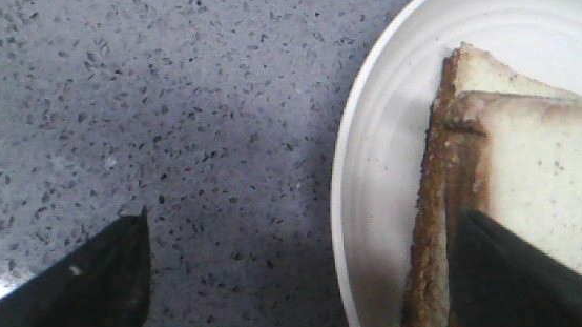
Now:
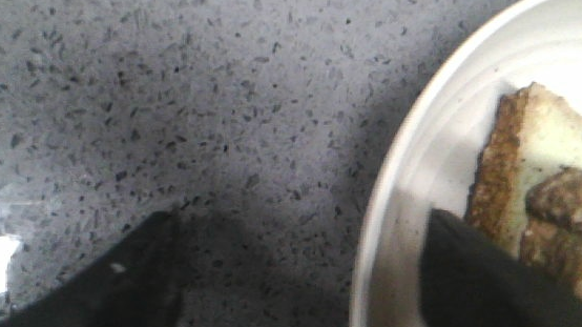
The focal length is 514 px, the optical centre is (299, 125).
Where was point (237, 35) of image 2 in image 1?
[233, 31]
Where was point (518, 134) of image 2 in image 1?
[453, 82]
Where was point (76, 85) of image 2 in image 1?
[119, 76]
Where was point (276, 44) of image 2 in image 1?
[263, 35]
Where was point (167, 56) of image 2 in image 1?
[182, 50]
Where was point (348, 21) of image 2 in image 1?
[317, 14]
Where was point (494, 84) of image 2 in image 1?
[437, 50]
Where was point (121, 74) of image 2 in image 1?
[150, 66]
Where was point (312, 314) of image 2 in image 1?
[310, 234]
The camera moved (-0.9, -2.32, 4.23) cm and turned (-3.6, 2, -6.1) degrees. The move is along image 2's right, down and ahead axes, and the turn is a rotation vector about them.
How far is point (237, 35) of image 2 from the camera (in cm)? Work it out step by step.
Match in image 1: (233, 31)
Lens distortion: small
With the camera's turn undone = (233, 31) rotated by (3.6, -2, 6.1) degrees = (226, -11)
Shift in y = -11 - 35 = -46 px
Pixels from centre = -11 - 125 = -136 px
Depth = (focal length * move down - pixels from centre * move ahead) / shift = (514 * (-2.32) - (-136) * 4.23) / (-46) = (-1192.48 - (-575.28)) / (-46) = -617.2 / (-46) = 13.4 cm
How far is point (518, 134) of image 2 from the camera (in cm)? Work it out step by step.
Match in image 1: (453, 82)
Lens distortion: small
With the camera's turn undone = (453, 82) rotated by (3.6, -2, 6.1) degrees = (440, 66)
Shift in x = 440 - 518 = -78 px
Pixels from centre = 440 - 299 = 141 px
Depth = (focal length * move right - pixels from centre * move ahead) / shift = (514 * (-0.9) - 141 * 4.23) / (-78) = (-462.6 - 596.43) / (-78) = -1059.03 / (-78) = 13.6 cm
